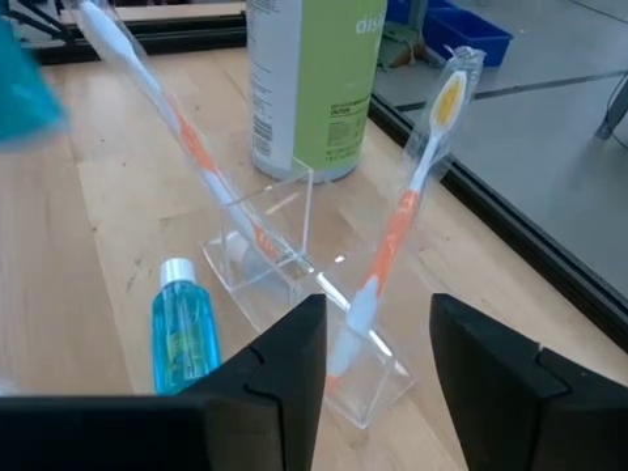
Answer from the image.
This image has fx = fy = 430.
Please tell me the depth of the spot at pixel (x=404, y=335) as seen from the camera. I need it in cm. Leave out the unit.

28.4

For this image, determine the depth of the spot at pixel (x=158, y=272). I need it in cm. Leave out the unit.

30.4

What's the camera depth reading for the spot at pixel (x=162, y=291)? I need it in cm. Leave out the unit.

27.1

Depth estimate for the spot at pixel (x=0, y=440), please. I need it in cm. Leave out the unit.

3.7

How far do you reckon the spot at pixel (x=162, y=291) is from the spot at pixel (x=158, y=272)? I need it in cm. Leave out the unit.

3.7

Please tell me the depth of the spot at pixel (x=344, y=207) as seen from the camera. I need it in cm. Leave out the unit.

37.3

